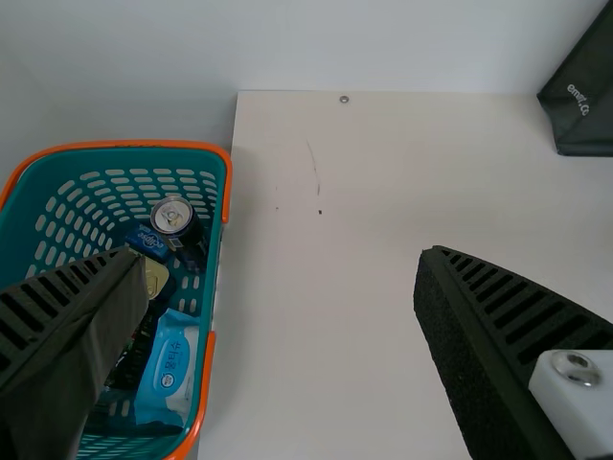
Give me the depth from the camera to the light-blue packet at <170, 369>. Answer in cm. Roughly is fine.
49 cm
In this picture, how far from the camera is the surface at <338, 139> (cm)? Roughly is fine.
56 cm
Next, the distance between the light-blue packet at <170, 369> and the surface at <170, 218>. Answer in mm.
198 mm
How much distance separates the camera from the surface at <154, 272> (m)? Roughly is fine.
0.56 m
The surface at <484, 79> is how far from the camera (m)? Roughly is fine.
0.58 m
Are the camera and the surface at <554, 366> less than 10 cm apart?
yep
